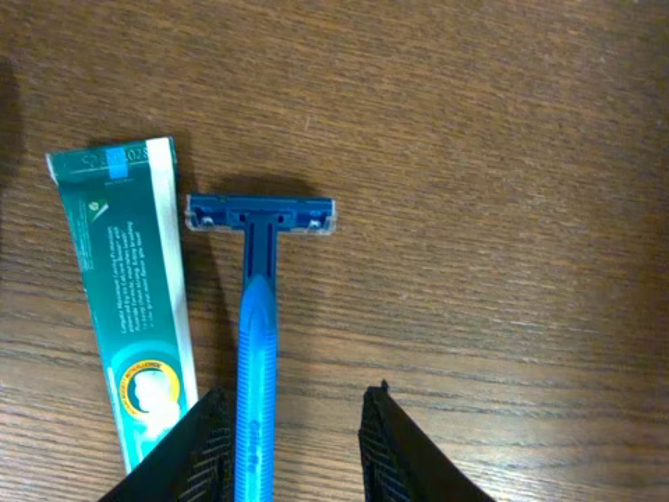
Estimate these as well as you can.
How far off is the green toothpaste tube located at (135, 328) from whoever took this picture?
approximately 0.115 m
Pick the farther one: the spot at (443, 205) or the blue razor located at (258, 321).
the spot at (443, 205)
Depth ordering question: the spot at (29, 181) in front of the spot at (513, 155) relative to the camera? Answer yes or no.
yes
distance the green toothpaste tube located at (135, 328) and the blue razor located at (258, 321)
approximately 0.032 m
Does the spot at (49, 381) sit beyond the 0.1 m mark from the camera? Answer yes or no.
yes
How much distance lies between the spot at (443, 205) and the spot at (29, 181), point to point?
approximately 0.126 m
The spot at (513, 155) from the spot at (475, 254), distance?
approximately 0.034 m
In this image, is the spot at (423, 412) over 0.2 m away from the camera? Answer yes or no.
no
